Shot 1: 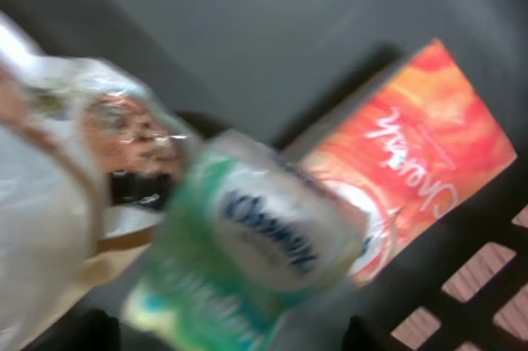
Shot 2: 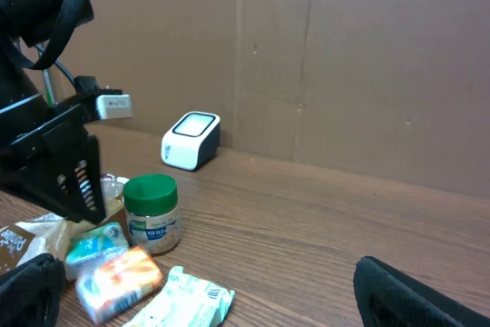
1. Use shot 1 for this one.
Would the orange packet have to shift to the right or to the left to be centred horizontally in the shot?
left
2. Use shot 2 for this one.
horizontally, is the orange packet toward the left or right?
left
